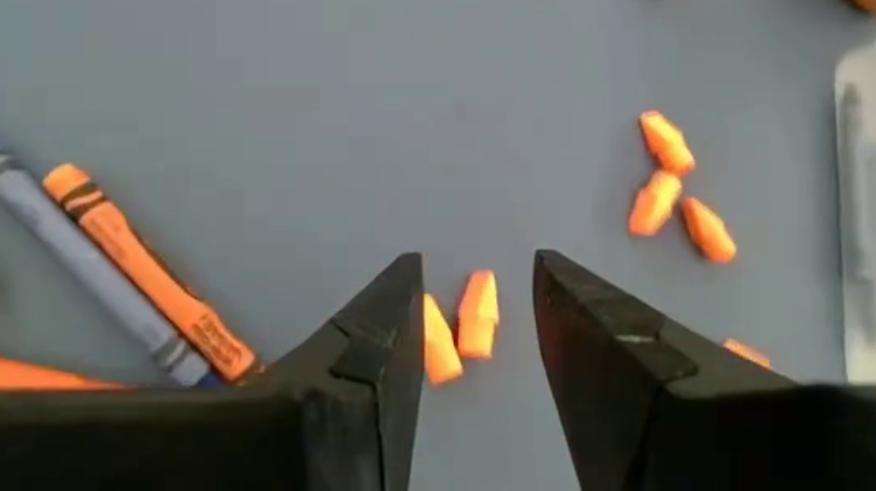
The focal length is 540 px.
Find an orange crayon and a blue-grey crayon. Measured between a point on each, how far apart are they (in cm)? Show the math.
Orange crayon: at (71, 186), depth ≈ 12.8 cm
Blue-grey crayon: at (5, 178), depth ≈ 12.5 cm
Difference across the image ≈ 1.4 cm
Depth difference = 12.8 - 12.5 = 0.3 cm
Total distance = sqrt(difference across the image^2 + depth difference^2) = sqrt(1.4^2 + 0.3^2) = 1.4 cm
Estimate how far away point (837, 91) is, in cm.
24.8
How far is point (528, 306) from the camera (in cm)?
17.4
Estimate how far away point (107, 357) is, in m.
0.130
